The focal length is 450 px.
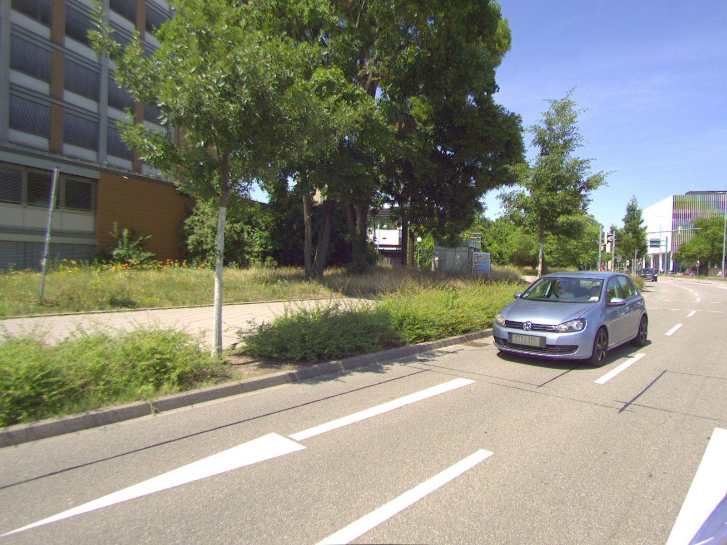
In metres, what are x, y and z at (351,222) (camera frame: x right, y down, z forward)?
(-0.68, -2.76, 25.79)

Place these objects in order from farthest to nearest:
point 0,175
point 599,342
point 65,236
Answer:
point 65,236 → point 0,175 → point 599,342

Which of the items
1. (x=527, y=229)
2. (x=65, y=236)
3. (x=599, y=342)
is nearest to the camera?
(x=599, y=342)

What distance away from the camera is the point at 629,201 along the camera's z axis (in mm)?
29598

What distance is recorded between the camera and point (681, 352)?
7980mm

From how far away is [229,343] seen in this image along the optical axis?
25.7 ft

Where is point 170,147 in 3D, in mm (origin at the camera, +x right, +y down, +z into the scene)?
(-2514, -1570, 5993)

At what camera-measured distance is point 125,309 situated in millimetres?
10625

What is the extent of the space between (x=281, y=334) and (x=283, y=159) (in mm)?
2520

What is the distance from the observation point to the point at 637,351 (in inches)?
316

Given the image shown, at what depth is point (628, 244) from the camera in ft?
95.2

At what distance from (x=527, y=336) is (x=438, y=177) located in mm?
12473

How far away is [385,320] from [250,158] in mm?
4361

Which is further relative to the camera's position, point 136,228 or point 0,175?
point 136,228

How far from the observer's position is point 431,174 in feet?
58.2

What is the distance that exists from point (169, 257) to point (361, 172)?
45.2ft

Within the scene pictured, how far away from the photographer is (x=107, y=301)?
434 inches

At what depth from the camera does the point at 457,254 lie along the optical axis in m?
31.9

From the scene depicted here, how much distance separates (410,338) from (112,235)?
57.8 ft

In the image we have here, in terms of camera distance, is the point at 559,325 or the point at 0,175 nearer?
the point at 559,325

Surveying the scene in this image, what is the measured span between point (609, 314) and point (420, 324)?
10.6 ft

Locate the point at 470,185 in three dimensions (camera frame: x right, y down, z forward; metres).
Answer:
(5.25, -4.05, 21.73)

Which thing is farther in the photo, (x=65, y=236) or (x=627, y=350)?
(x=65, y=236)
